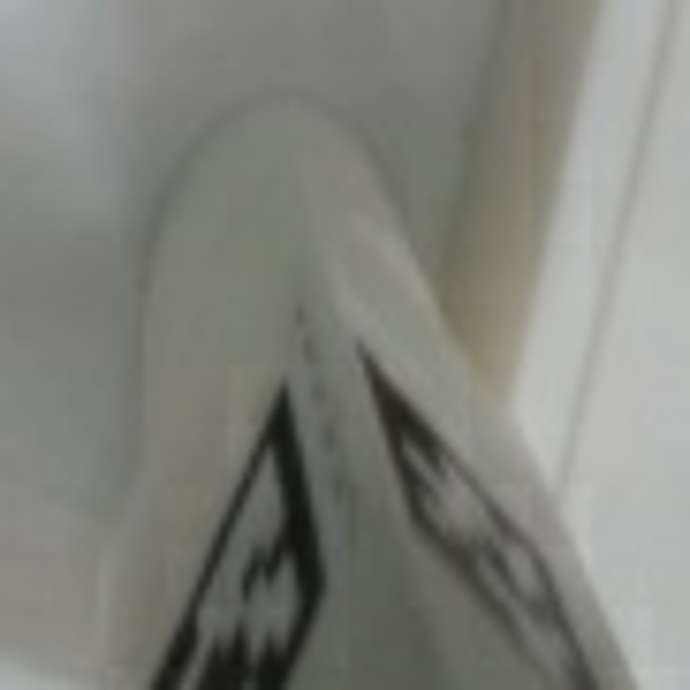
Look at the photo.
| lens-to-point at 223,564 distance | 9.1 cm |
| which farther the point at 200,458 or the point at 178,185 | the point at 178,185 |
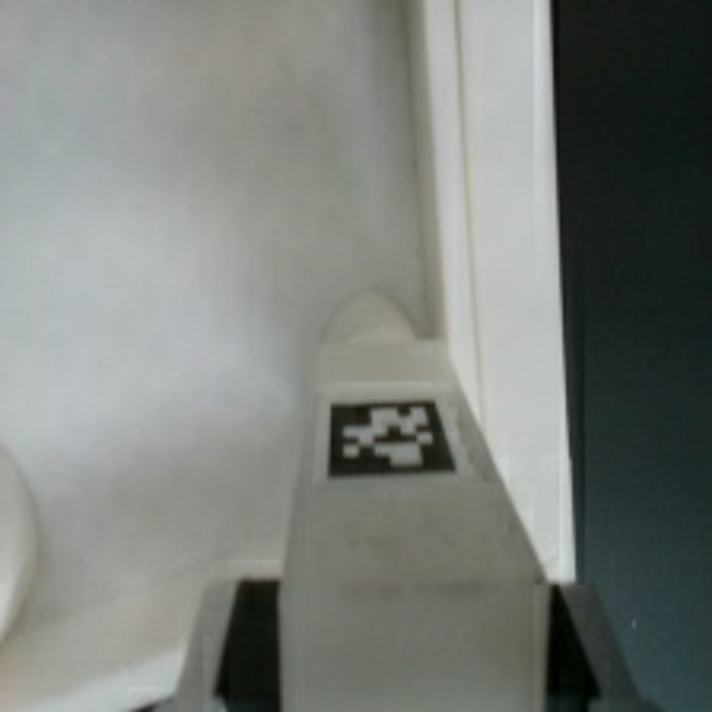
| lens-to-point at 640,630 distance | 16.9 cm |
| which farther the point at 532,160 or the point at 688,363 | the point at 688,363 |
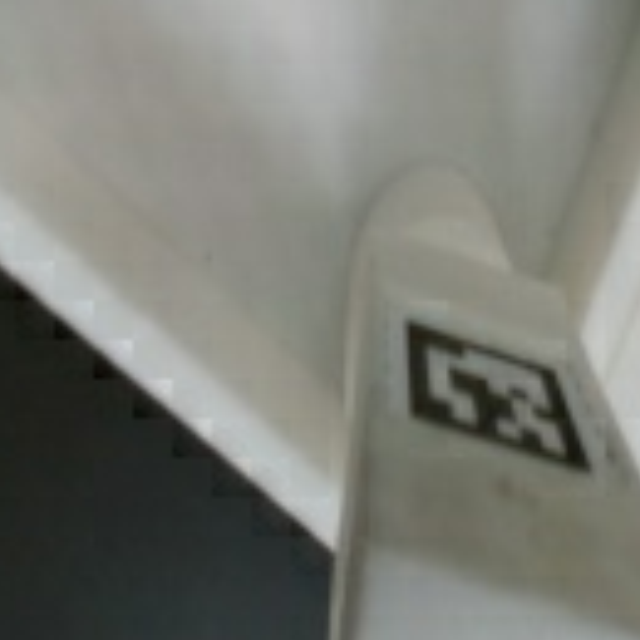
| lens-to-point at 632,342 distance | 13.4 cm |
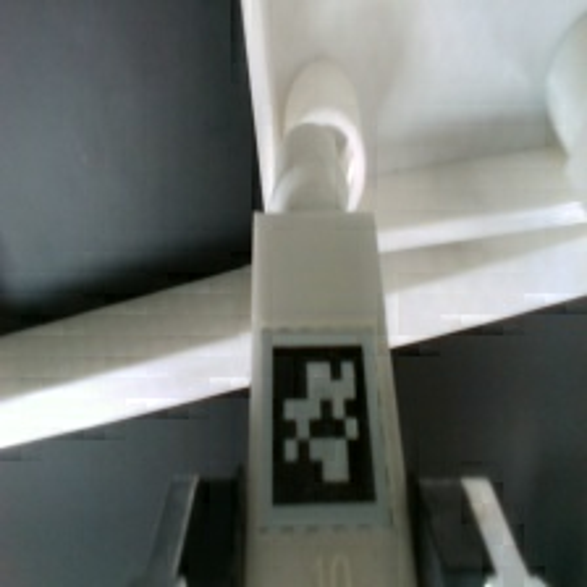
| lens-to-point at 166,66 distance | 18.1 cm |
